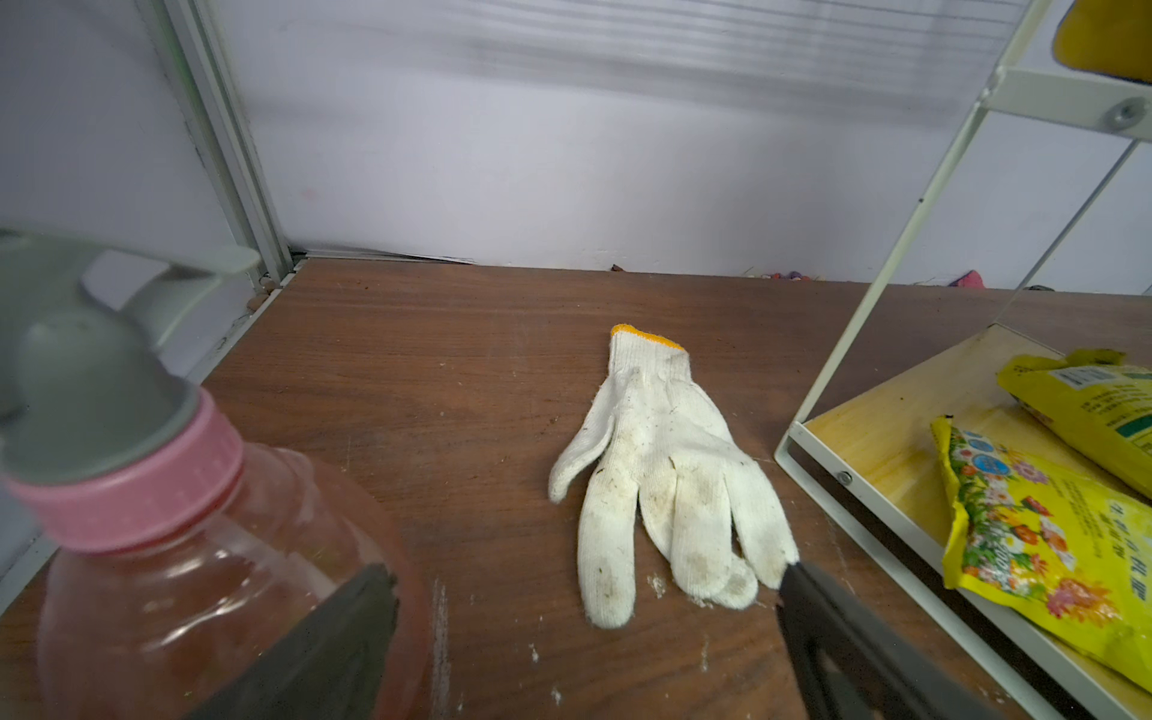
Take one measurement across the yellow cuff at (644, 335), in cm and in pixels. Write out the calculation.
Physical size ≈ 5.1 cm
Edge pixels: (613, 328), (673, 342)
Apparent size = √((673 − 613)² + (342 − 328)²) = 62 px
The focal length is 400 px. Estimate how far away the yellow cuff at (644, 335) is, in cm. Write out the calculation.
Depth = focal length × physical size ÷ apparent size = 400 × 5.1 ÷ 62 = 32.9 cm
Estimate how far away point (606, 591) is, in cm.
18.7
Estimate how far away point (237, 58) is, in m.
0.34
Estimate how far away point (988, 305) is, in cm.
48.2
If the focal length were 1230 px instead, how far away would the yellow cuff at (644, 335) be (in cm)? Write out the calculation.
Depth = focal length × physical size ÷ apparent size = 1230 × 5.1 ÷ 62 = 101.2 cm
